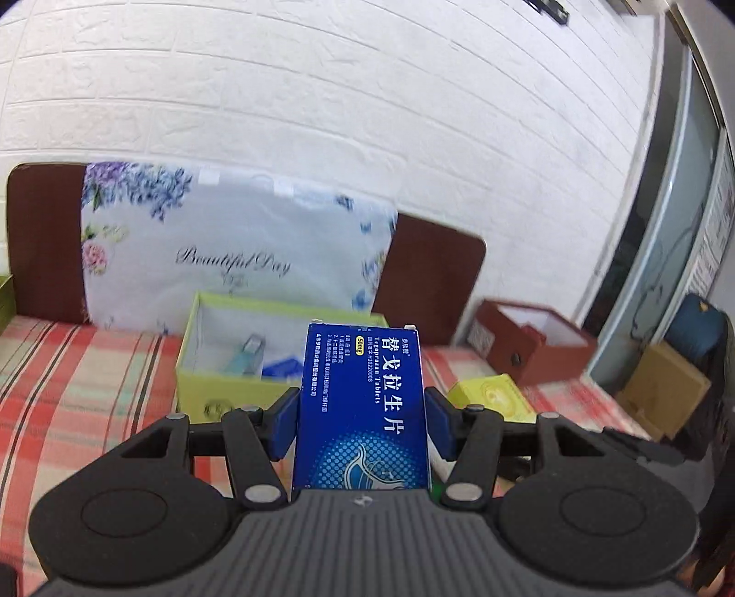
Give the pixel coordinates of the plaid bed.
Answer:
(69, 381)

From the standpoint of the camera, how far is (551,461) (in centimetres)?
6.2

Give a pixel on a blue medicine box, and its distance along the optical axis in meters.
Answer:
(363, 404), 0.131 meters

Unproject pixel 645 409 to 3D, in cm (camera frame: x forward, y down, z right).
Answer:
(109.0, 44.3, 126.4)

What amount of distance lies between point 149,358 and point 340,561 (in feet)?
1.555

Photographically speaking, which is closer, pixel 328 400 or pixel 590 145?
pixel 328 400

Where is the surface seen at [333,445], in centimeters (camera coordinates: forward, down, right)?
(11.9, 5.0, -1.1)

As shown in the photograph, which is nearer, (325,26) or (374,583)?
(374,583)

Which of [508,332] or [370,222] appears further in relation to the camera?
[508,332]

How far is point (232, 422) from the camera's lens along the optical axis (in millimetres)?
92

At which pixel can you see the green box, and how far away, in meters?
(216, 381), 0.316 meters

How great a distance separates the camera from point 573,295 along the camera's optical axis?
0.848 m

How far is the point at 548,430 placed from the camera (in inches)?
3.18

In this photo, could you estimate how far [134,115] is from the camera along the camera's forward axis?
330mm

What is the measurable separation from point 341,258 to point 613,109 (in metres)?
0.804

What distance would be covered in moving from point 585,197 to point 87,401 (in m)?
1.038

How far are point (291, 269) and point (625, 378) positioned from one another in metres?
1.613

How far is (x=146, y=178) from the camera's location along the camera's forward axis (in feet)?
1.198

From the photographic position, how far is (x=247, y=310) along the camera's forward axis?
17.87 inches

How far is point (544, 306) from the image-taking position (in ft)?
2.665
